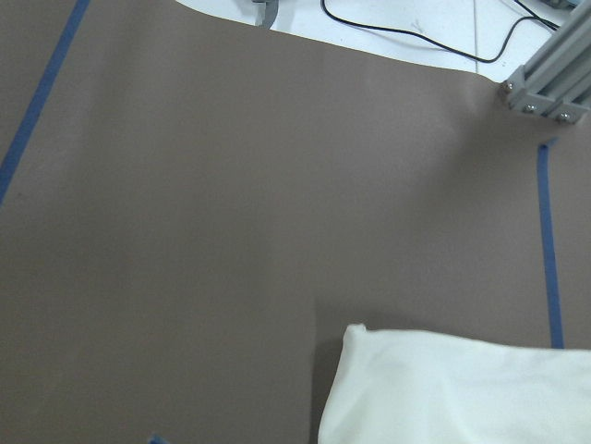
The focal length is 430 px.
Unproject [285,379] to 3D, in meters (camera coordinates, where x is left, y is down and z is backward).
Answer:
(0.006, 0.096, -0.267)

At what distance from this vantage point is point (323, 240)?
12.04 inches

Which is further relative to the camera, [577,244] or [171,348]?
[577,244]

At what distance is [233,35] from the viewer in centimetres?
35.9

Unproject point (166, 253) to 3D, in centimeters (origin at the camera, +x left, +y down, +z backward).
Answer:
(8.5, 1.9, -28.3)

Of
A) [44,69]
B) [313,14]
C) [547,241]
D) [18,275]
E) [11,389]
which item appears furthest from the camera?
[313,14]

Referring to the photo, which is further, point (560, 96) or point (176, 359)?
point (560, 96)

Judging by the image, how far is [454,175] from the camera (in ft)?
1.133

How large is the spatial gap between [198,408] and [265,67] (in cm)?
25.8

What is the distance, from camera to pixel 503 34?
22.59 inches

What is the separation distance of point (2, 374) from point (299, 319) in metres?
0.175

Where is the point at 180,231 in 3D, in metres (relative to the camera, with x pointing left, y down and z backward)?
(0.078, 0.005, -0.290)

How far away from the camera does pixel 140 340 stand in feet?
0.856

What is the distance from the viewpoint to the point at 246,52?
354 millimetres

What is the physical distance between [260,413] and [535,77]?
0.329 metres

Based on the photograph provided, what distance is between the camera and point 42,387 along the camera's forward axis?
0.243 m

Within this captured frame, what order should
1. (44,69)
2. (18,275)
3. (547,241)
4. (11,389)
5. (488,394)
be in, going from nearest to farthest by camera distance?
(11,389)
(18,275)
(488,394)
(44,69)
(547,241)

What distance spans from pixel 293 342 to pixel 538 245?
8.23 inches

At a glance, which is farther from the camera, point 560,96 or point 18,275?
point 560,96

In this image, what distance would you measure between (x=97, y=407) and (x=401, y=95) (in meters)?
0.319

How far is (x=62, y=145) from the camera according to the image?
0.298 metres

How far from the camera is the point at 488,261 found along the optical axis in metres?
0.323

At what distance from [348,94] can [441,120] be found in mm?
82
